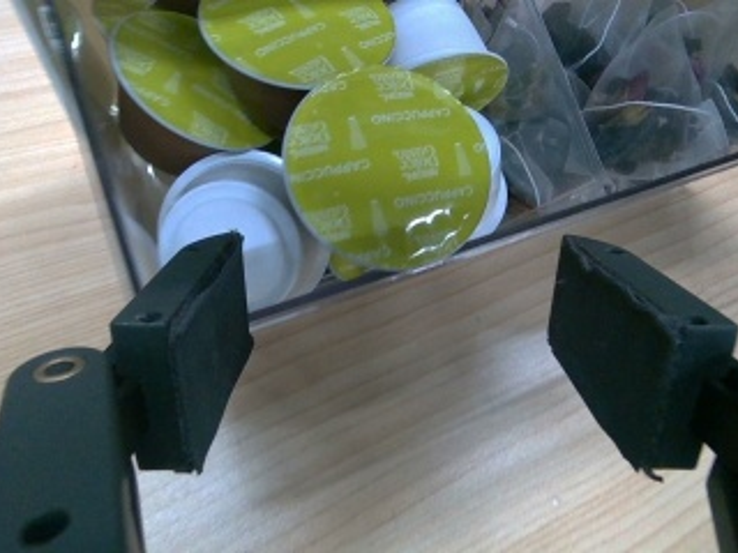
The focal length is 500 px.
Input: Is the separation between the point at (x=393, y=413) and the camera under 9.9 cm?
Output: no
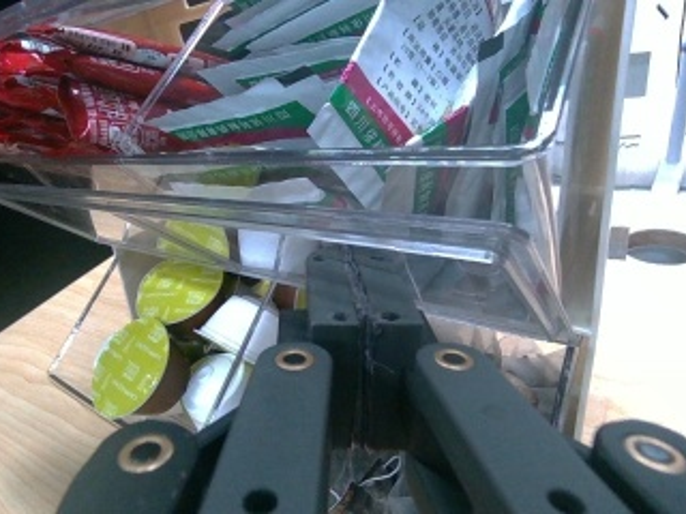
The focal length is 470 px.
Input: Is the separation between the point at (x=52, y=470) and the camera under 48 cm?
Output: yes
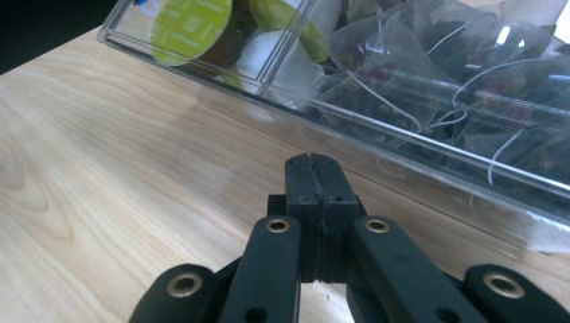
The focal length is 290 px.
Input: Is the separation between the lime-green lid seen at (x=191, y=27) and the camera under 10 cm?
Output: no
